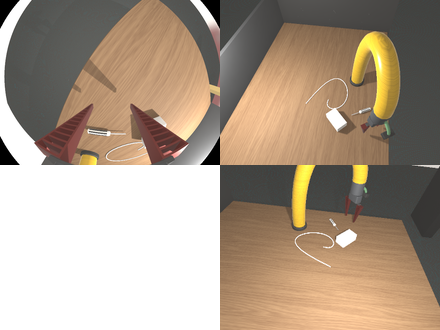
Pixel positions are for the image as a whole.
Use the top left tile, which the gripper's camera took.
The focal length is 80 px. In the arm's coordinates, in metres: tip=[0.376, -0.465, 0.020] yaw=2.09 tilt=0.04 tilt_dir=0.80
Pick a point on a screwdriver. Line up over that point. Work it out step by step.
Screwdriver: pixel (101, 132)
Spot straight below the gripper: (111, 100)
Gap right in the picture ≈ -0.031 m
Gap up in the picture ≈ -0.100 m
Picture right, in the arm's axes = (cos(yaw), sin(yaw)) = (cos(2.09), sin(2.09)) = (-0.496, 0.868)
Picture up, in the arm's axes = (-sin(yaw), cos(yaw)) = (-0.868, -0.496)
Move = gap right · picture right + gap up · picture up = -0.031 · (-0.496, 0.868) + (-0.100) · (-0.868, -0.496) = (0.102, 0.023) m
Target = tip + move = (0.376, -0.465) + (0.102, 0.023) = (0.478, -0.442) m
Length of the move = √(0.102² + 0.023²) = 0.105 m
Lined up already (within 0.02 m)? 0.105 ≥ 0.02, so no
